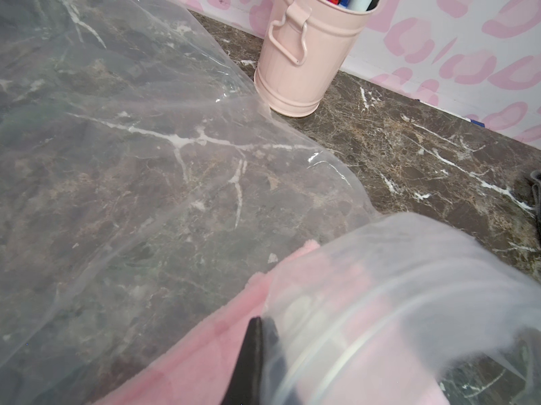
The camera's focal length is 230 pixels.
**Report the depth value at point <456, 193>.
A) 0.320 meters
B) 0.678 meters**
A

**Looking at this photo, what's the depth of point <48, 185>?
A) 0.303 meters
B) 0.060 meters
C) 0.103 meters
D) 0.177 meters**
D

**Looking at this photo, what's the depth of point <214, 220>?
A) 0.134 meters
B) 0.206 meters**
B

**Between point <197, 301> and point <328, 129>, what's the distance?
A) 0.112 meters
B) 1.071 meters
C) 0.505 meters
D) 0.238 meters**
D

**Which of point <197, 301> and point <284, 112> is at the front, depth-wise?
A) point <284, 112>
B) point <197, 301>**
B

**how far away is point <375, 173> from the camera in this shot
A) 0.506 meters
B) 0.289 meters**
B

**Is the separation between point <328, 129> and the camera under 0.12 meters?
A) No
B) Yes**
A

